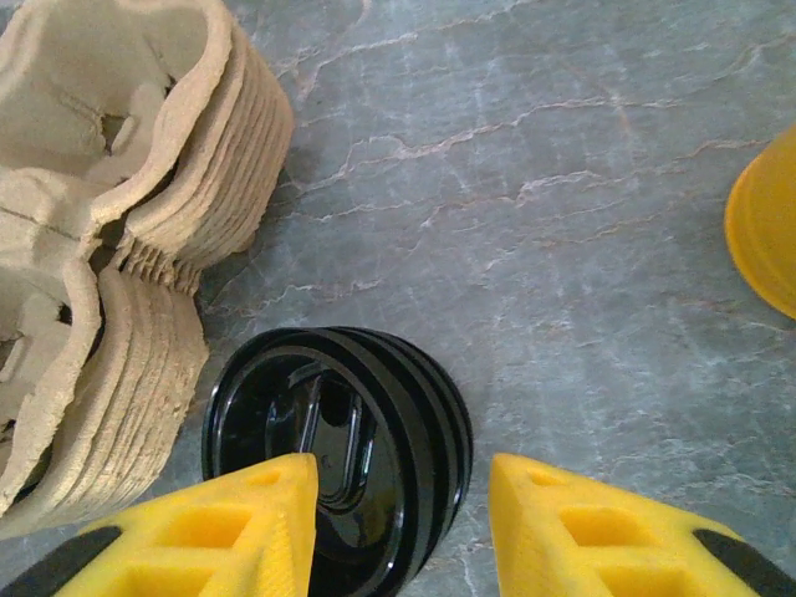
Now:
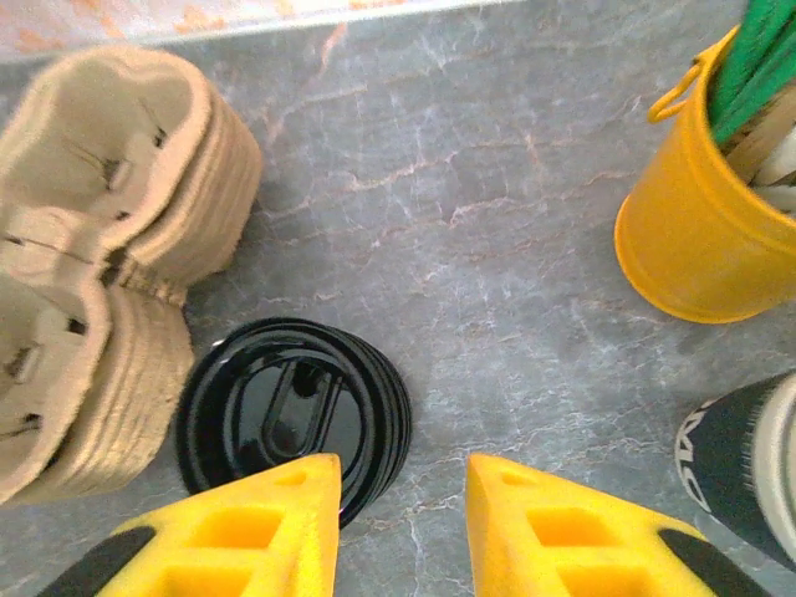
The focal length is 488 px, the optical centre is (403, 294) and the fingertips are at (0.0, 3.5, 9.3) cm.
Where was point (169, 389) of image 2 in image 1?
[177, 396]
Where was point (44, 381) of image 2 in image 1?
[26, 381]
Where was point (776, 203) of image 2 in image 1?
out of view
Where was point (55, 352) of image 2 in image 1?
[40, 347]
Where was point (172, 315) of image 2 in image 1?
[181, 305]
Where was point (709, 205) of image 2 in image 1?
out of view
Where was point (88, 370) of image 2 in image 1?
[70, 377]
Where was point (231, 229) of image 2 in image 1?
[254, 201]
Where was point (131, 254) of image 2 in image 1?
[128, 229]
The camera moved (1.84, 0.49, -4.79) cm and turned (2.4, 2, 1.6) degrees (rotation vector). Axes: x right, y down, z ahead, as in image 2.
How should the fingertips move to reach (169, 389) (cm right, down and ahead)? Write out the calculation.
Same point in image 1: (177, 396)
Lens distortion: small
Corrected for the turn = (177, 396) rotated by (-2.4, -2, -1.6) degrees = (157, 426)
Shift in y = 426 - 389 = 37 px
Pixels from centre = 426 - 294 = 132 px
Depth = (focal length * move down - pixels from centre * move ahead) / shift = (488 * 0.49 - 132 * (-4.79)) / 37 = (239.12 - (-632.28)) / 37 = 871.4 / 37 = 23.6 cm
Right of the camera = (x - centre x) * depth / focal length = (169 - 403) * 23.6 / 488 = -11.3 cm
Down from the camera = (y - centre y) * depth / focal length = (389 - 294) * 23.6 / 488 = 4.6 cm
From the fingertips = (right, down, depth) - fingertips = (-11.3, 4.6, 23.6) - (0.0, 3.5, 9.3) = (-11.3, 1.1, 14.3) cm
If I closed now, would that point be between the fingertips? no
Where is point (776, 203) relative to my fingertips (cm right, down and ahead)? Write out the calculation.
Same point in image 1: out of view, so can't triangulate
Depth: about 17.2 cm
Right of the camera: about 13.4 cm
Down from the camera: about -3.3 cm
From the fingertips = (right, down, depth) - fingertips = (13.4, -3.3, 17.2) - (0.0, 3.5, 9.3) = (13.4, -6.8, 7.9) cm
If I closed now, would that point be between the fingertips? no
